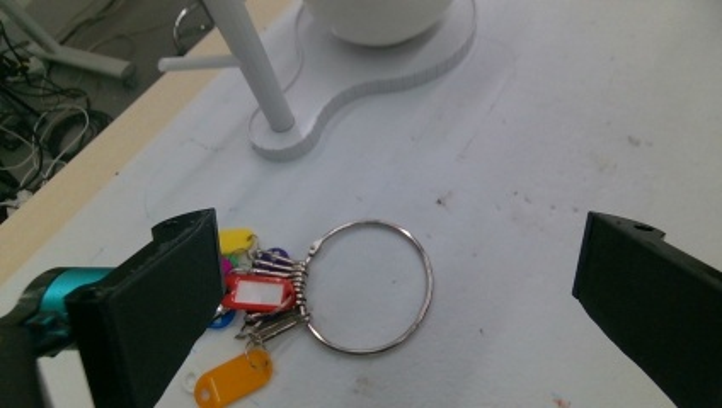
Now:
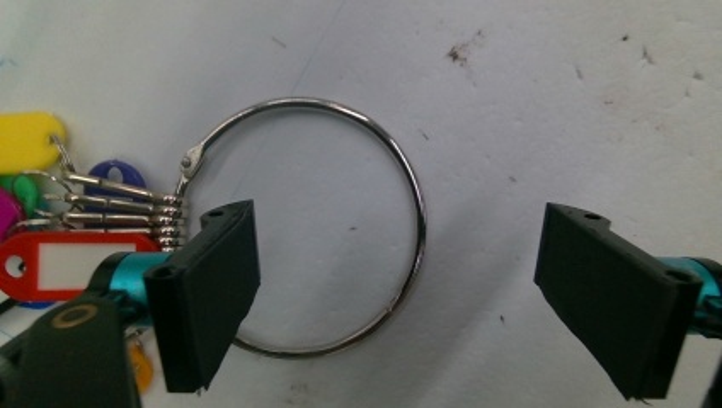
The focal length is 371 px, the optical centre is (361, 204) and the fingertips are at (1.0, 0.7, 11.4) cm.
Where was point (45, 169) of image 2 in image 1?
[245, 249]
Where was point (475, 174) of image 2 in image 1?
[455, 253]
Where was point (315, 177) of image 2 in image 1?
[375, 256]
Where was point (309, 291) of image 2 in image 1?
[370, 317]
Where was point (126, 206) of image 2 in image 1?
[281, 266]
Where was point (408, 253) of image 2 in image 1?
[423, 294]
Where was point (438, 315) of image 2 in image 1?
[444, 330]
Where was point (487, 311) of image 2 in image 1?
[472, 326]
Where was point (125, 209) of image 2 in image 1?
[280, 267]
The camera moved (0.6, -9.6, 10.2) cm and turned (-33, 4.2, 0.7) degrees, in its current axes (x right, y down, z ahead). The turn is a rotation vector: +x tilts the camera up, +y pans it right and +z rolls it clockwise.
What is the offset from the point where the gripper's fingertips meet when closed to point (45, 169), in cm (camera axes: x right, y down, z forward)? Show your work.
In image 1: (245, 249)
Lens distortion: small
Corrected for the turn = (245, 249) rotated by (33, -4.2, -0.7) degrees = (199, 22)
Parallax in x = 199 - 45 = 154 px
Pixels from centre = 199 - 361 = -162 px
Depth = (focal length · move right - pixels from centre · move ahead) / parallax = (371 · 0.6 - (-162) · 10.2) / 154 = (222.6 - (-1652.4)) / 154 = 1875 / 154 = 12.2 cm
Right of the camera = (x - centre x) · depth / focal length = (45 - 361) · 12.2 / 371 = -10.4 cm
Down from the camera = (y - centre y) · depth / focal length = (169 - 204) · 12.2 / 371 = -1.2 cm
From the fingertips = (right, down, depth) - fingertips = (-10.4, -1.2, 12.2) - (1.0, 0.7, 11.4) = (-11.4, -1.9, 0.8) cm
Would the fingertips close on that exact spot? no
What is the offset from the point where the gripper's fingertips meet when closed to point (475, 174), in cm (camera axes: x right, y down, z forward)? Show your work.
In image 1: (455, 253)
Lens distortion: small
Corrected for the turn = (455, 253) rotated by (33, -4.2, -0.7) degrees = (433, 27)
Parallax in y = 27 - 174 = -147 px
Pixels from centre = 27 - 204 = -177 px
Depth = (focal length · move down - pixels from centre · move ahead) / parallax = (371 · (-9.6) - (-177) · 10.2) / (-147) = (-3561.6 - (-1805.4)) / (-147) = -1756.2 / (-147) = 11.9 cm
Right of the camera = (x - centre x) · depth / focal length = (475 - 361) · 11.9 / 371 = 3.7 cm
Down from the camera = (y - centre y) · depth / focal length = (174 - 204) · 11.9 / 371 = -1.0 cm
From the fingertips = (right, down, depth) - fingertips = (3.7, -1.0, 11.9) - (1.0, 0.7, 11.4) = (2.7, -1.7, 0.5) cm
Would the fingertips close on that exact spot? maybe
